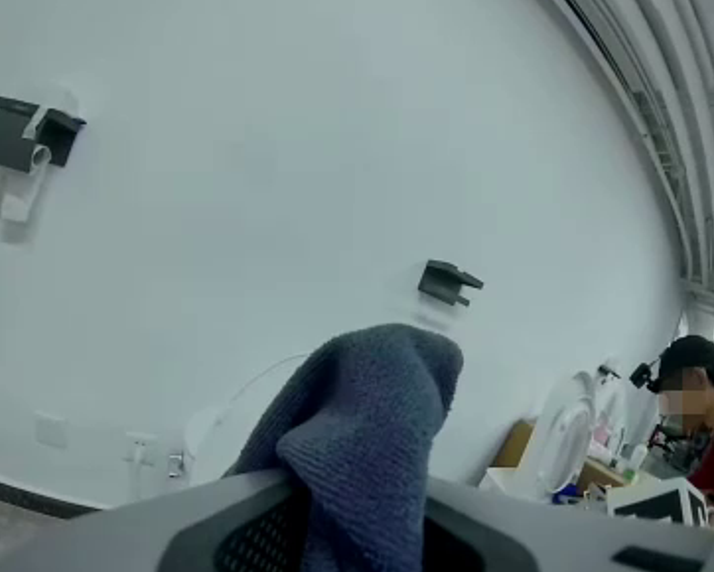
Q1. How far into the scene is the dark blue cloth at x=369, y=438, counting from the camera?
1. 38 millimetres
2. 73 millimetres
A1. 2

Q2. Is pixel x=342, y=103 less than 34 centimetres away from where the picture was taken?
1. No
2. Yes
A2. 1

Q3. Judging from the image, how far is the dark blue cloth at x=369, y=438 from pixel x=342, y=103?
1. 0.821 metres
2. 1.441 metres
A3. 1

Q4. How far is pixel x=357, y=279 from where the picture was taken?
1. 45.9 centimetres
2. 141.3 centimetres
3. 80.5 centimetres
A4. 3

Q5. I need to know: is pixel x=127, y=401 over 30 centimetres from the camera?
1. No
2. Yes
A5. 2

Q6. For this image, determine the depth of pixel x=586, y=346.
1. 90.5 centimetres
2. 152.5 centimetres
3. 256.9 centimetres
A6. 2

